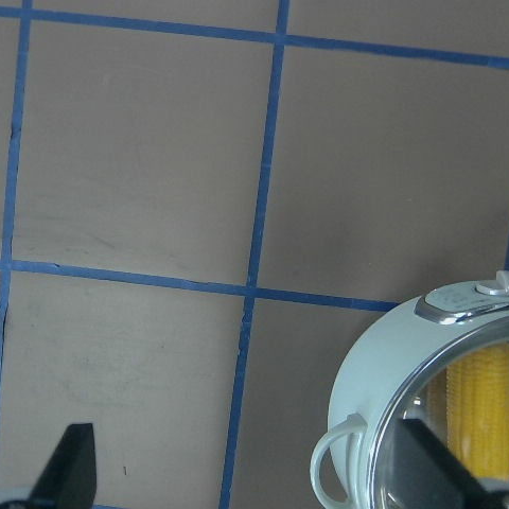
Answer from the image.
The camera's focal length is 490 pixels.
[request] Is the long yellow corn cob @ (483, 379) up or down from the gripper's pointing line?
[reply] down
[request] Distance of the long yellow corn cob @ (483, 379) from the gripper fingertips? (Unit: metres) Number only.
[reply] 0.304
